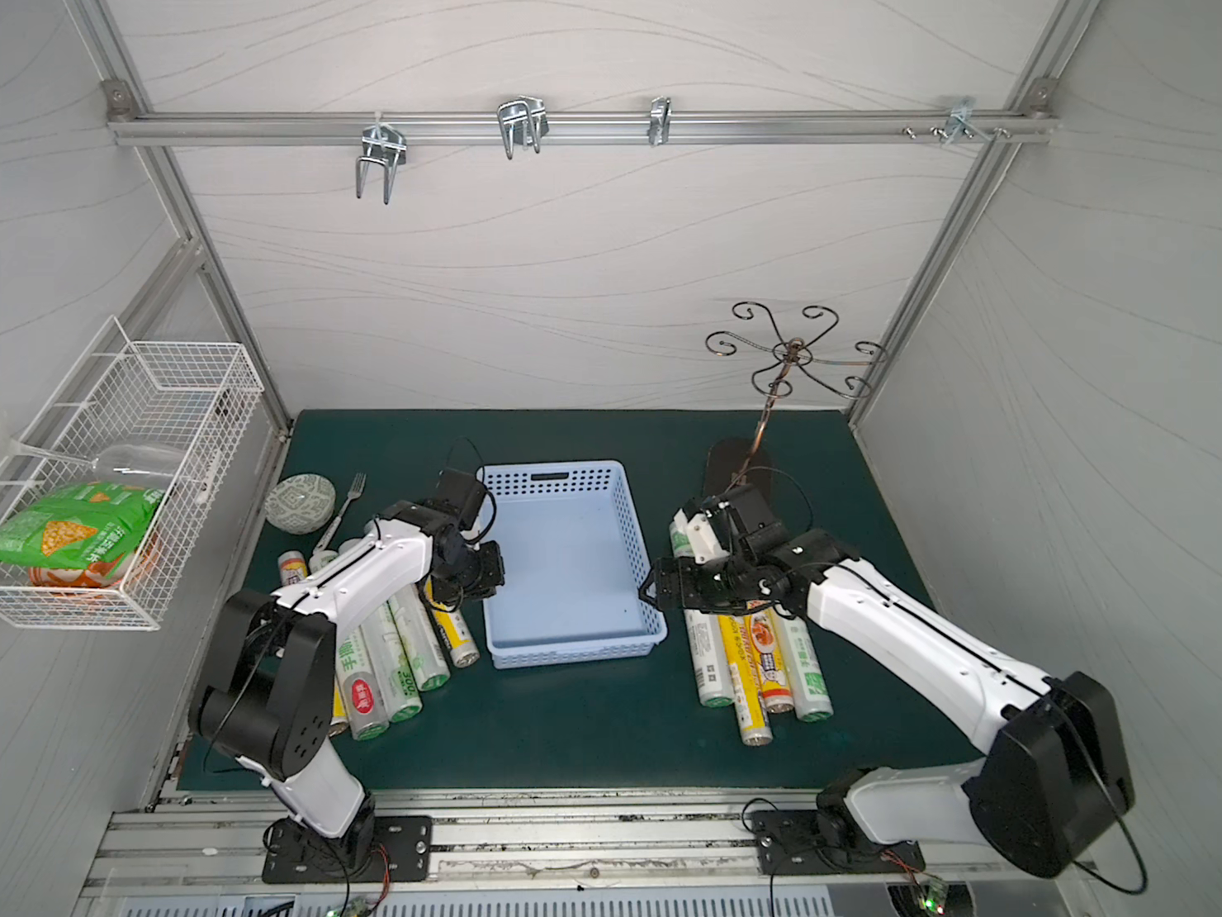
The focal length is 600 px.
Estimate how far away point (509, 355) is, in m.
1.154
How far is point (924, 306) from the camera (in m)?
1.050
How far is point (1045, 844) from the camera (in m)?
0.419
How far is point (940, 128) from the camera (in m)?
0.804
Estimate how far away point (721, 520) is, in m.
0.673
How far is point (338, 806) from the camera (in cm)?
61.6
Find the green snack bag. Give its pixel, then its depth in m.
(80, 534), 0.551 m
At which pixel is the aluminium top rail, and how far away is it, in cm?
(536, 126), 75.5 cm
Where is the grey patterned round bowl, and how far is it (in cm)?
(296, 504), 106.4 cm
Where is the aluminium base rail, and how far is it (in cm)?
(481, 840), 75.9 cm
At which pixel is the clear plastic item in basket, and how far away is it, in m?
(139, 464), 0.637 m
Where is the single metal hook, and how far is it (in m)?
(658, 131), 0.794 m
